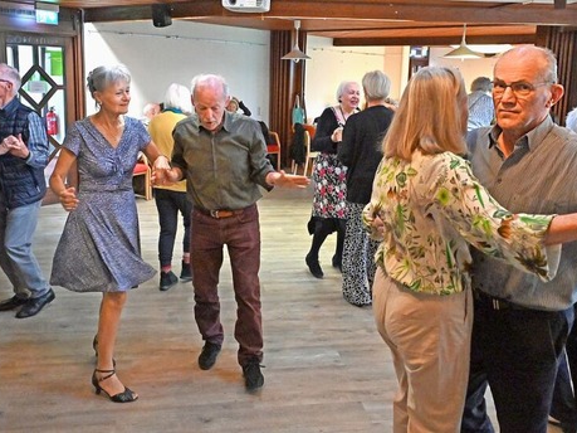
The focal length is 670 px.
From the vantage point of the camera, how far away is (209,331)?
341cm

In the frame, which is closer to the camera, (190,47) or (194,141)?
(194,141)

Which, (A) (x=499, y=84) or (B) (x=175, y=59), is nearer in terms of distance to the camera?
(A) (x=499, y=84)

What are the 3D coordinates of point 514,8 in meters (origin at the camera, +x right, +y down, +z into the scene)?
(2.55, -2.34, 7.52)

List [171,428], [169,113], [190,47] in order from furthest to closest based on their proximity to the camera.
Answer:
1. [190,47]
2. [169,113]
3. [171,428]

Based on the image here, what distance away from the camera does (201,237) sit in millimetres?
3153

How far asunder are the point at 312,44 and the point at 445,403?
10.7 metres

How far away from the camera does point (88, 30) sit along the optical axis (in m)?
8.44

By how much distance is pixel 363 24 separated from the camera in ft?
31.1

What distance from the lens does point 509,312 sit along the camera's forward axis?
1.91 m

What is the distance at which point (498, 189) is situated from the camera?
187 cm

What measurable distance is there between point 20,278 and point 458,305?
319 centimetres

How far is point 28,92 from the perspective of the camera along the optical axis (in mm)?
7518

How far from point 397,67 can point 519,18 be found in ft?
21.2

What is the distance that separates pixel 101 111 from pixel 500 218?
6.42 ft

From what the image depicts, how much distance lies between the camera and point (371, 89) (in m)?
4.27

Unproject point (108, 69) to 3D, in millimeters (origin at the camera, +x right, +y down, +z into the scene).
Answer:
(-777, -633, 2870)

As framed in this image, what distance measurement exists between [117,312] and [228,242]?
0.60 meters

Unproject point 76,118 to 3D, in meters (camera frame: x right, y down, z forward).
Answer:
(-2.58, -1.18, 8.06)

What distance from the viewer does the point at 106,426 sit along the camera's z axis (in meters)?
2.83

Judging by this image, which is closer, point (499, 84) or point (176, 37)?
point (499, 84)

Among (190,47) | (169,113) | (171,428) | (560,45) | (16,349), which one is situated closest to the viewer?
(171,428)

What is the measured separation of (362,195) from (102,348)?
6.51ft
